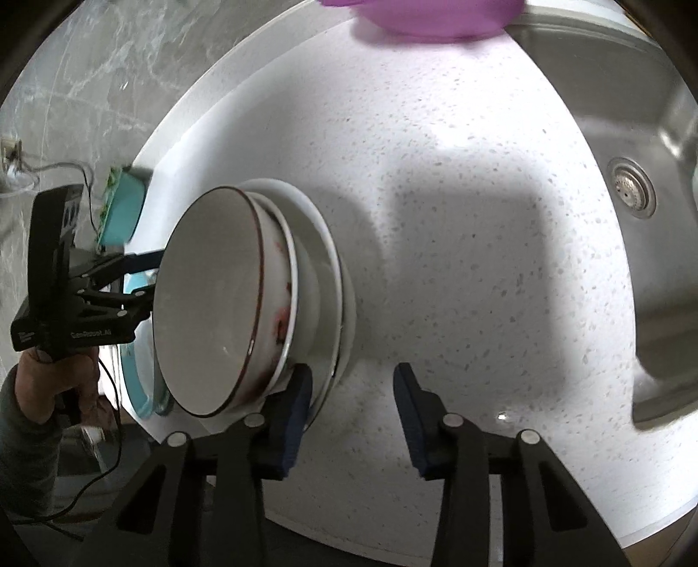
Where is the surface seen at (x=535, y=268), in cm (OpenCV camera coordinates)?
(10.0, -1.8, 11.9)

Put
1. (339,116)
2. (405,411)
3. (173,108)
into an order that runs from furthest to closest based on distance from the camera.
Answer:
(173,108), (339,116), (405,411)

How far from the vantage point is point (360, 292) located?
0.544 ft

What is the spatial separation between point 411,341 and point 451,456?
8.7cm

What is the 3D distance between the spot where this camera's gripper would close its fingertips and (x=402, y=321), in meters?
0.04

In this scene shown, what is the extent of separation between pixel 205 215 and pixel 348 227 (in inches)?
3.65

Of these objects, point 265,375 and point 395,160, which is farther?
point 395,160

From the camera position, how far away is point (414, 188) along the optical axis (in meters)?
0.16

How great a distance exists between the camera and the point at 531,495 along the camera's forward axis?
42mm

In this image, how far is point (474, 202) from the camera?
13.7 centimetres

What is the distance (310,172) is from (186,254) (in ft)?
0.39

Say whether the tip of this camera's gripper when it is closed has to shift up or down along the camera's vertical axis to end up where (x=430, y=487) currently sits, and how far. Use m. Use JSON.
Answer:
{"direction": "down", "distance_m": 0.079}

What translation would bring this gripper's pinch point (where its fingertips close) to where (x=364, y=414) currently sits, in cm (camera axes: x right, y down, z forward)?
(0.7, 3.4, 2.7)

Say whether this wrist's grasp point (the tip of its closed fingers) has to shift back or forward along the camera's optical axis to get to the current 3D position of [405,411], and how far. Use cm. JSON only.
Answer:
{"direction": "back", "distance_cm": 3.6}

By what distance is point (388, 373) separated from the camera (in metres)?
0.15

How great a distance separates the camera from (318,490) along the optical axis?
0.539ft

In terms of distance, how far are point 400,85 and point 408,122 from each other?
5.0 cm

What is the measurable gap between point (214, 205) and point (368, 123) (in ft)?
0.45

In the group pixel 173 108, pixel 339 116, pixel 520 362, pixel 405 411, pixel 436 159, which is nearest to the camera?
pixel 405 411

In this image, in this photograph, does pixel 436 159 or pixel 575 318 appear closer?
pixel 575 318

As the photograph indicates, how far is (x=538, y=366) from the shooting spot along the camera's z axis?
0.11 m

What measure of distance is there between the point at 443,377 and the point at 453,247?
0.242ft

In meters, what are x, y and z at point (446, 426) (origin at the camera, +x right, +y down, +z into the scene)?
(0.030, 0.039, 0.072)

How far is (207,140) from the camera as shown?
313 mm

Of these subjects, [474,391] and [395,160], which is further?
[395,160]

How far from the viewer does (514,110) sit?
0.403 feet

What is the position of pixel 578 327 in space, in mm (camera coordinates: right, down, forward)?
(122, 14, 103)
